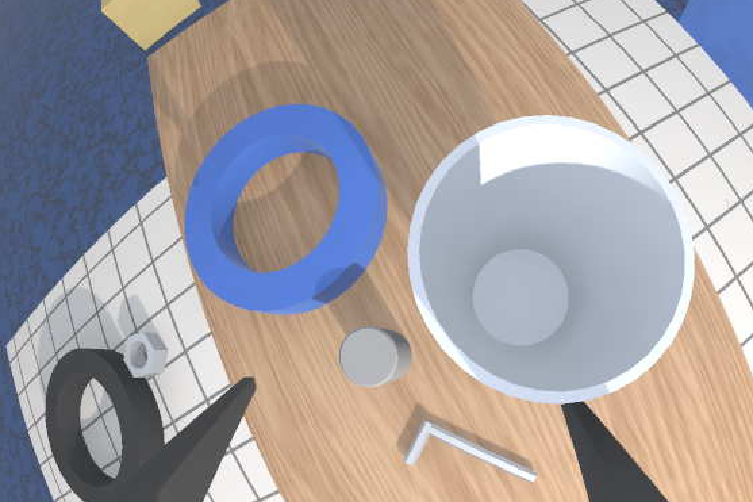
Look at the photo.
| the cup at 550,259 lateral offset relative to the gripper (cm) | right: 6.7 |
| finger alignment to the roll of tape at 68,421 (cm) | left: 25.1, then down: 8.4 |
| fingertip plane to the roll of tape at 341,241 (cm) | 7.2 |
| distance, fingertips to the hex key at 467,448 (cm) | 7.3 |
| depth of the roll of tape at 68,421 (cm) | 21.9 |
